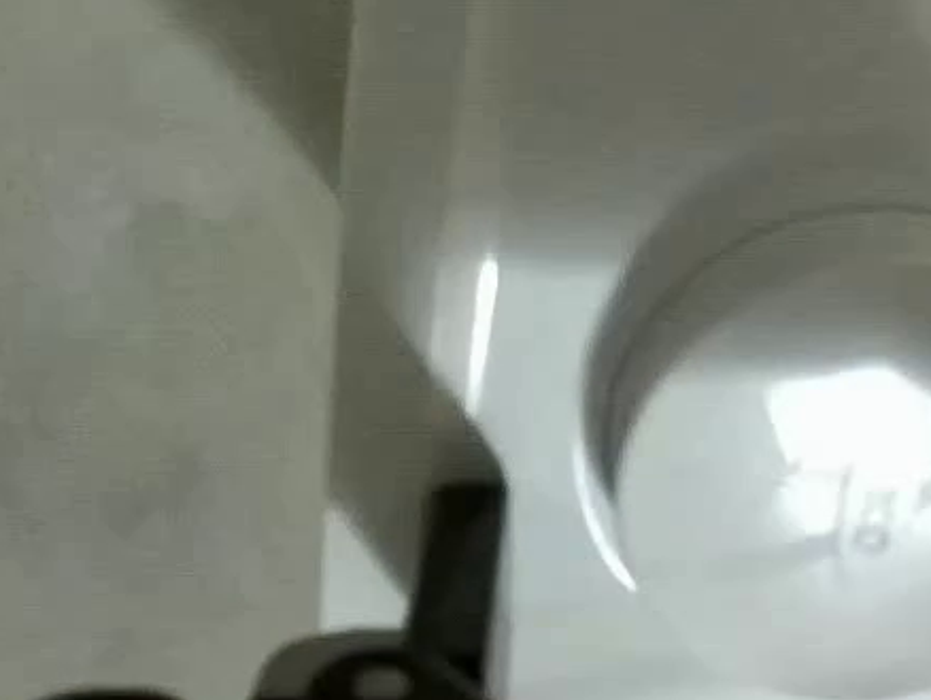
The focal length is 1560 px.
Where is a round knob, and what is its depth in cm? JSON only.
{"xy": [870, 411], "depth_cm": 15.2}
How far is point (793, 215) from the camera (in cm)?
15.8
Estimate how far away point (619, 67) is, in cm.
15.0
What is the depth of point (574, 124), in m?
0.152
